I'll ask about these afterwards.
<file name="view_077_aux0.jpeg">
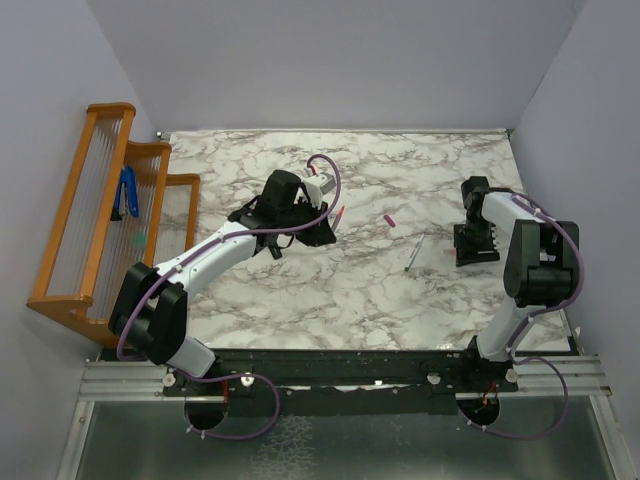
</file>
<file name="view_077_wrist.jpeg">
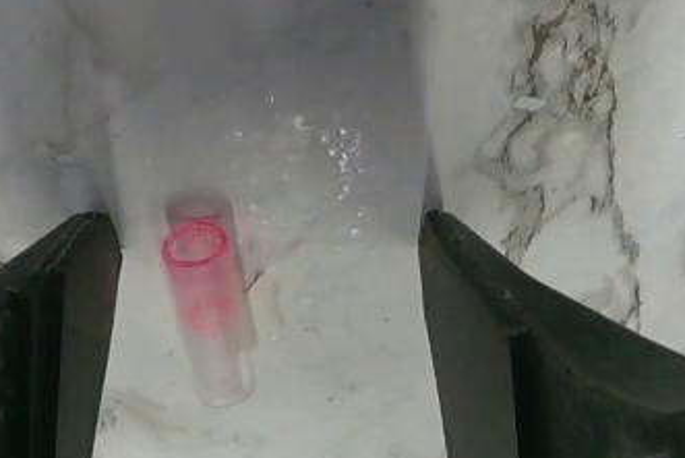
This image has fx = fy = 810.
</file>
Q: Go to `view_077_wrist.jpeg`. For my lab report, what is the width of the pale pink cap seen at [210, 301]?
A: 14 mm
